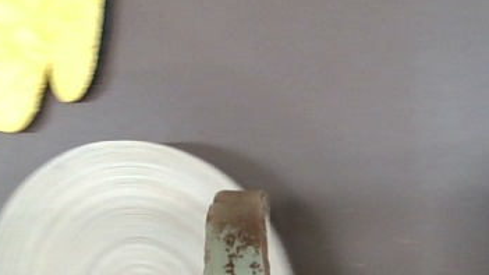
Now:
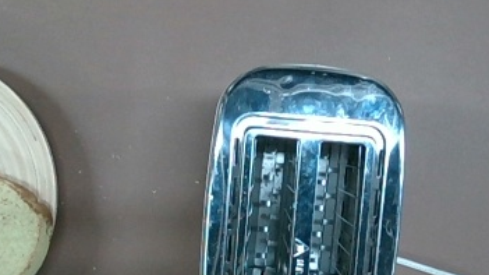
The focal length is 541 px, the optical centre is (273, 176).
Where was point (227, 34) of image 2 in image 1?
out of view
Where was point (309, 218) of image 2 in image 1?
out of view
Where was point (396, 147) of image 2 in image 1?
out of view
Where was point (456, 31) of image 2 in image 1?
out of view
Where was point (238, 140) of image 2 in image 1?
out of view
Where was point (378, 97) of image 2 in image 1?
out of view
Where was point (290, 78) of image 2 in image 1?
out of view
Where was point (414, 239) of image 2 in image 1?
out of view
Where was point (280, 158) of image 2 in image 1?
out of view
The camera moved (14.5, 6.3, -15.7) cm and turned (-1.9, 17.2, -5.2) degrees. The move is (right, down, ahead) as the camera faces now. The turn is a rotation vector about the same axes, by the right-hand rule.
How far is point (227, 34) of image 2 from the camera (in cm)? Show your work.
In image 1: out of view, so can't triangulate
Estimated depth: about 59.5 cm
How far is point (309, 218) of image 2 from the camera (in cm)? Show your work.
In image 1: out of view, so can't triangulate
Estimated depth: about 42.7 cm
